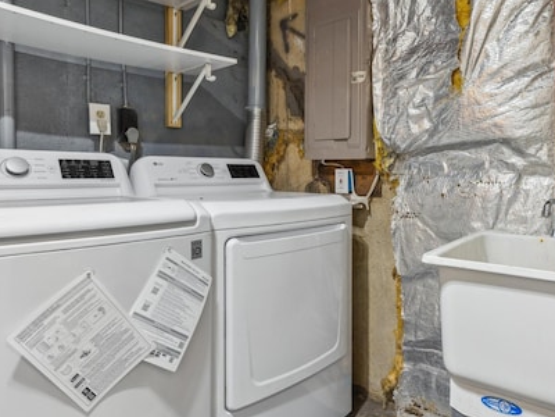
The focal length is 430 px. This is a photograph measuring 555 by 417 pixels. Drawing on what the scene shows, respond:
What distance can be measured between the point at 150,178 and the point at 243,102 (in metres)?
0.87

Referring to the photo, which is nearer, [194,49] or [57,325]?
[57,325]

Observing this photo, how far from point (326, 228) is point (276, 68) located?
1.06m

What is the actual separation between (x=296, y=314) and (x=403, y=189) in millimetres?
673

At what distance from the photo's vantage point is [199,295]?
1199mm

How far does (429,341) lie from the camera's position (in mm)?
1664

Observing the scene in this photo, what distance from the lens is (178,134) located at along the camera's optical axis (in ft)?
6.67

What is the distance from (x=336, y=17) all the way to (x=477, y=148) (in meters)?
0.85

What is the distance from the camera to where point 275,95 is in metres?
2.23

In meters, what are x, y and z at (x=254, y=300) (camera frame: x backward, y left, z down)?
(-1.34, 0.07, 0.28)

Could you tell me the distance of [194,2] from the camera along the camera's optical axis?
1.85 meters

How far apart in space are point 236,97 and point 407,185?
1046 millimetres

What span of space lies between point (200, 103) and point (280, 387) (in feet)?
4.42

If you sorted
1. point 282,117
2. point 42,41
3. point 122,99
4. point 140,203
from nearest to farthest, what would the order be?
1. point 140,203
2. point 42,41
3. point 122,99
4. point 282,117

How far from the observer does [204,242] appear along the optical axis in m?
1.21

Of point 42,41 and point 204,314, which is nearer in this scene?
point 204,314

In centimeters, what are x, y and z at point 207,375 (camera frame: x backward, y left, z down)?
(-126, 19, 47)

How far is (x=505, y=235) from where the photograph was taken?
4.46 feet

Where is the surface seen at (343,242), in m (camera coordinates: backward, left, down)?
(-1.62, -0.25, 0.13)

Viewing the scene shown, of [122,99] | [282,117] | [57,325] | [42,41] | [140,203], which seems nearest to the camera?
[57,325]

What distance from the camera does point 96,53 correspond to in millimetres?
1656

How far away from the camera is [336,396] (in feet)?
5.52
